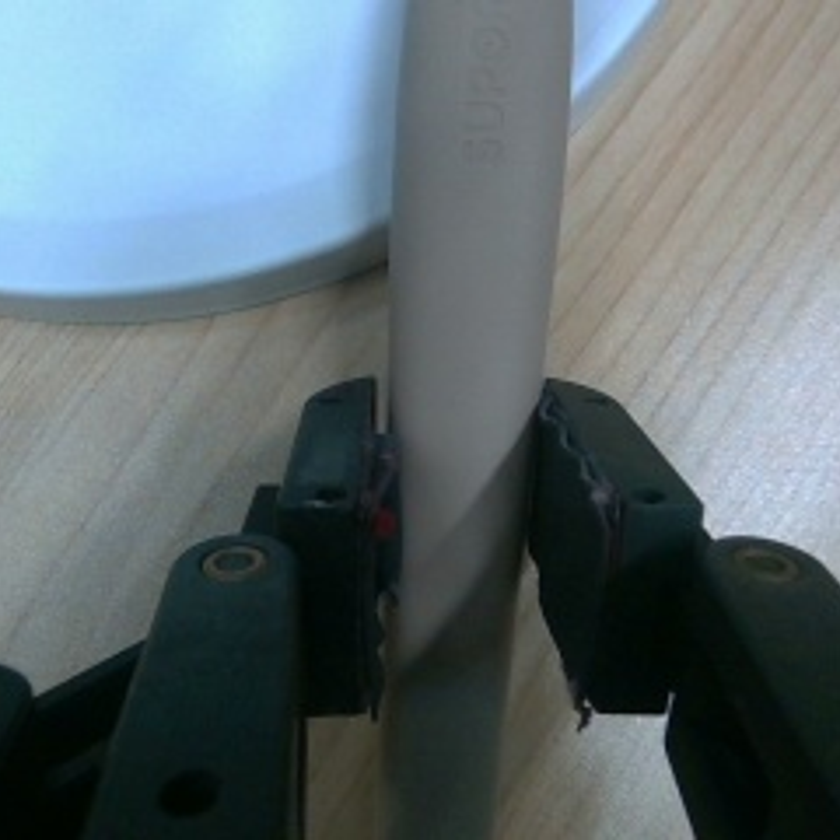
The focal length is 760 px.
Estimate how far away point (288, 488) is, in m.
0.076
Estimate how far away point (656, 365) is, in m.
0.121
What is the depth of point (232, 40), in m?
0.122
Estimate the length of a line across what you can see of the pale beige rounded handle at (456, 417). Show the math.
Physical size ~ 1.5 cm
Endpoints: (389, 413), (525, 422)
Size in pixels = sqrt((525 - 389)**2 + (422 - 413)**2) = 136 px
